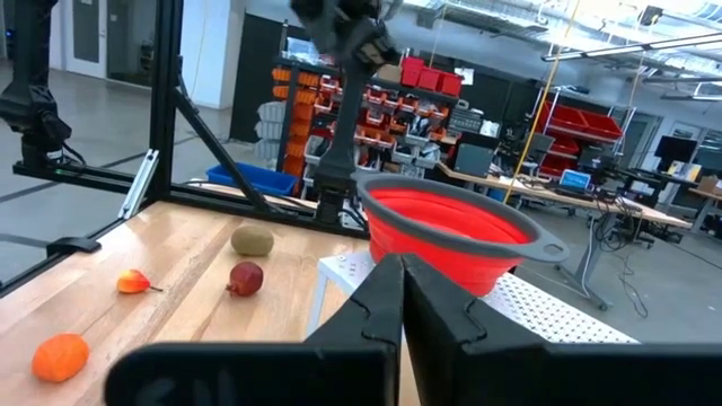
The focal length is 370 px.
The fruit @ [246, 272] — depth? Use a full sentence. Looking through the camera, the fruit @ [246, 272] is about 51.2 cm away.
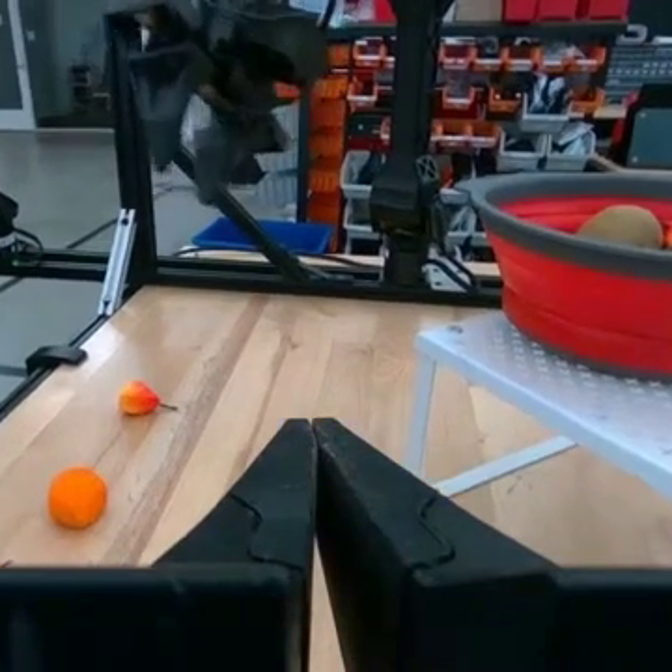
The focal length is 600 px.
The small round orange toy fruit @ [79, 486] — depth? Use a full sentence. Looking through the camera, the small round orange toy fruit @ [79, 486] is about 41.9 cm away.
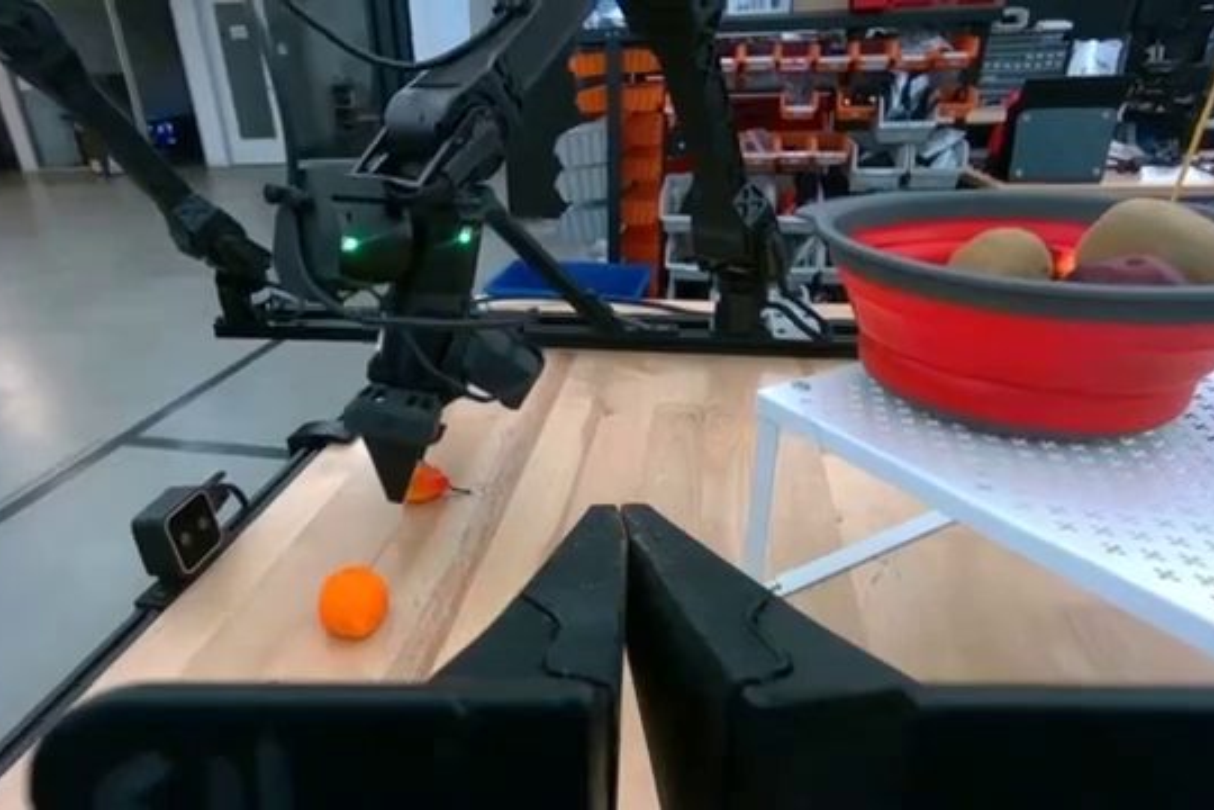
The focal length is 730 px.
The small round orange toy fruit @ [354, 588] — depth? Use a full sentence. Looking through the camera, the small round orange toy fruit @ [354, 588] is about 42.1 cm away.
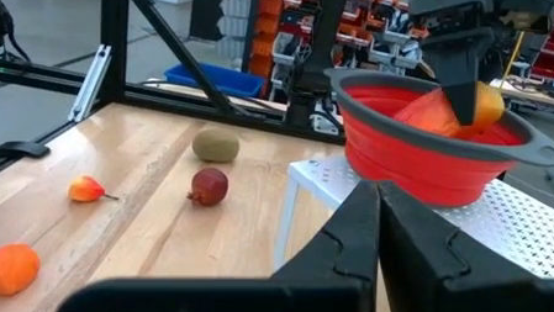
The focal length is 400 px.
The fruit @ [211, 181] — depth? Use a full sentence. Looking through the camera, the fruit @ [211, 181] is about 51.0 cm away.
